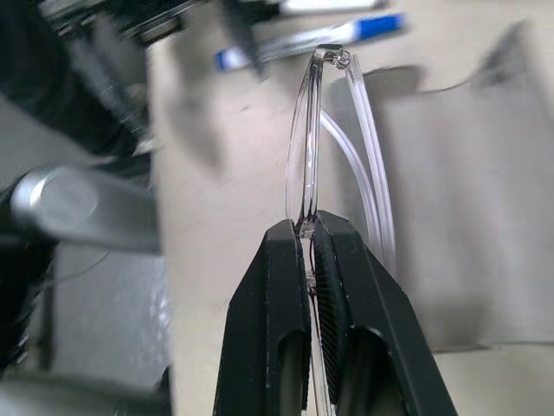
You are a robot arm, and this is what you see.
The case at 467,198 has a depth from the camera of seven inches.
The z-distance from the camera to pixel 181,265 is eight inches.
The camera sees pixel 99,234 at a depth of sixteen inches.
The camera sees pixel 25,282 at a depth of fourteen inches.
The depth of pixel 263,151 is nine inches.
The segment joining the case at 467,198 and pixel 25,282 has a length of seventeen inches.
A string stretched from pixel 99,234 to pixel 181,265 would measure nine inches.
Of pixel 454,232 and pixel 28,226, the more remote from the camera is pixel 28,226.
